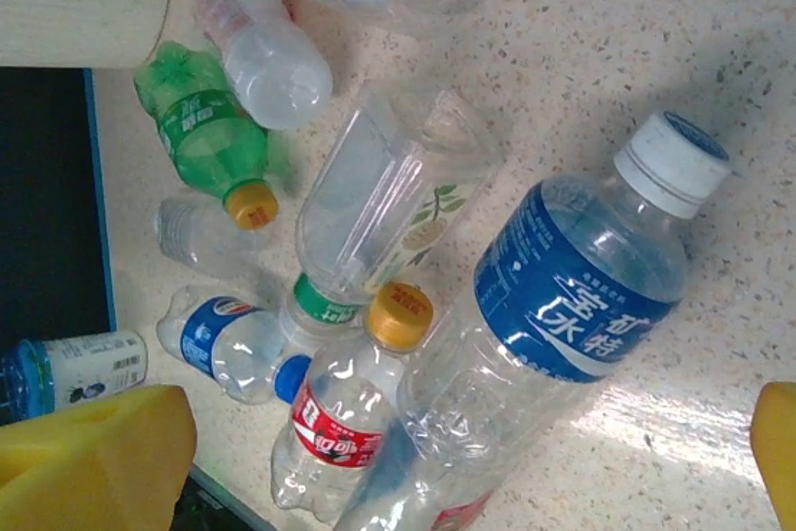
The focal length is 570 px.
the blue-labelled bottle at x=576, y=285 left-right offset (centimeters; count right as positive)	3
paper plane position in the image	not in this picture
